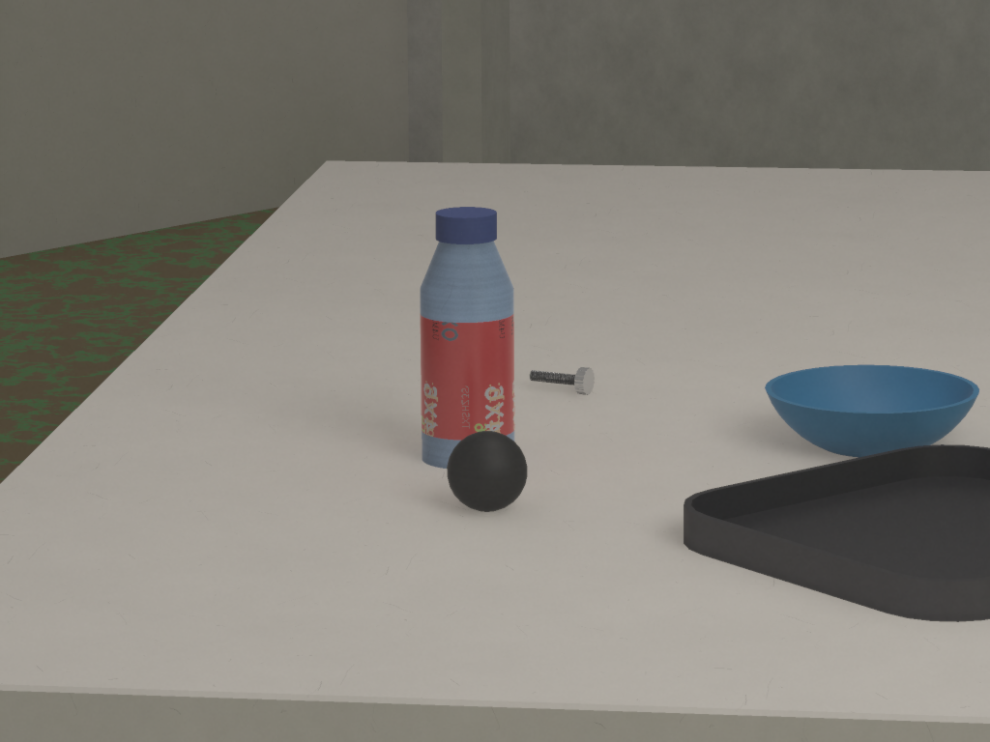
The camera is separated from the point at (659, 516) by 187 centimetres.
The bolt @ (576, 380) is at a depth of 211 centimetres.
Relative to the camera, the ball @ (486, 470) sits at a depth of 186 centimetres.
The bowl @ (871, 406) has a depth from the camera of 204 centimetres.
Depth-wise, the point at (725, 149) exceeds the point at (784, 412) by 377 centimetres.
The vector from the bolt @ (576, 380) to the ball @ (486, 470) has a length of 26 centimetres.
